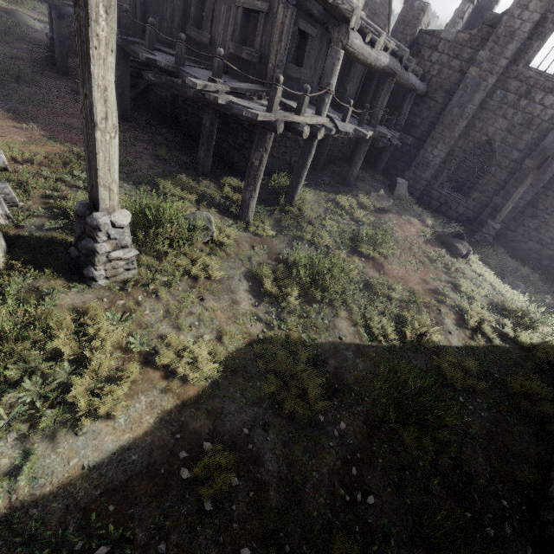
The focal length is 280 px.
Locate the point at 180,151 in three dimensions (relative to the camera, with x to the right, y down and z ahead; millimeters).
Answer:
(-3438, -4486, 9867)

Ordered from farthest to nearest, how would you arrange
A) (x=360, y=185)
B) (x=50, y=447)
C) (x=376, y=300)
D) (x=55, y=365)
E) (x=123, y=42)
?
(x=360, y=185)
(x=123, y=42)
(x=376, y=300)
(x=55, y=365)
(x=50, y=447)

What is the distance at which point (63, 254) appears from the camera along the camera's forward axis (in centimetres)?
465

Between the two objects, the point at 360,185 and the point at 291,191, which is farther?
the point at 360,185

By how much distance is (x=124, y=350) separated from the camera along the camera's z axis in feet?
12.9

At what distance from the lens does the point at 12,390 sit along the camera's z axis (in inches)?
118

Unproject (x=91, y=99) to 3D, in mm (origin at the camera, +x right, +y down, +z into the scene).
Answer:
(-2121, -2032, 3164)

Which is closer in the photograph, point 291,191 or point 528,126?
point 291,191

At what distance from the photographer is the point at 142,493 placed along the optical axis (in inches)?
115

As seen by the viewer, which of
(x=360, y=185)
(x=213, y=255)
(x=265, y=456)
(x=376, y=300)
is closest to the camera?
(x=265, y=456)

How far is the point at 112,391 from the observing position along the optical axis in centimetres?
331

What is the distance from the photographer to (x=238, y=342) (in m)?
5.12

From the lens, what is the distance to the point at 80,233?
13.8ft

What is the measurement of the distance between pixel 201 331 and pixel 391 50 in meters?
12.2

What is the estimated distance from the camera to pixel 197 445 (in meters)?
3.54

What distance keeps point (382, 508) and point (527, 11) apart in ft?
63.8

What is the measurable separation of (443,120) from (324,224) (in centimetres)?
1111

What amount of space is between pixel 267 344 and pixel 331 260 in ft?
10.1

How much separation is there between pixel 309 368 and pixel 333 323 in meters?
1.52

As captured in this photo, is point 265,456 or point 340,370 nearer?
point 265,456

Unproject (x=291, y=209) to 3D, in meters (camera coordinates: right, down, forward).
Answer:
(0.49, -2.34, 9.55)

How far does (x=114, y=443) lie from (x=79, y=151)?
7.31 m

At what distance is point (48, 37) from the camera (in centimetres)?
1234
